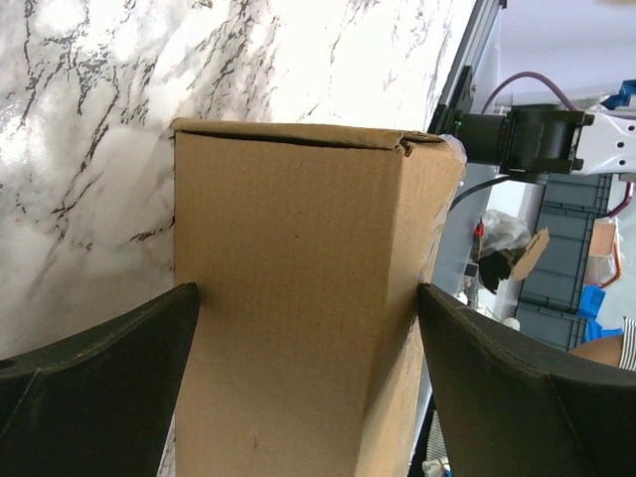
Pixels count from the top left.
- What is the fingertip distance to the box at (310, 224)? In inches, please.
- around 1.5 in
